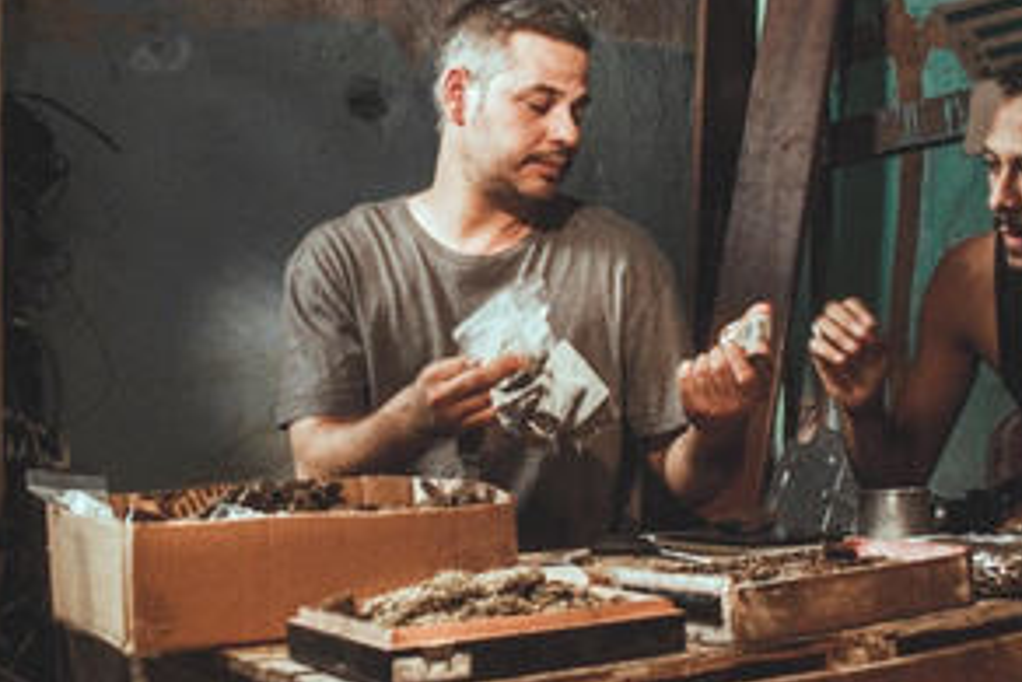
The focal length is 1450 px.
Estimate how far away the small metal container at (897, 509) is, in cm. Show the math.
Edge pixels: (857, 515), (938, 511)
Real size ≈ 12.2 cm
Size in pixels = sqrt((938 - 857)^2 + (515 - 511)^2) = 81 px
Distance = focal length * real size / size in pixels = 1450 * 12.2 / 81 = 218.4 cm
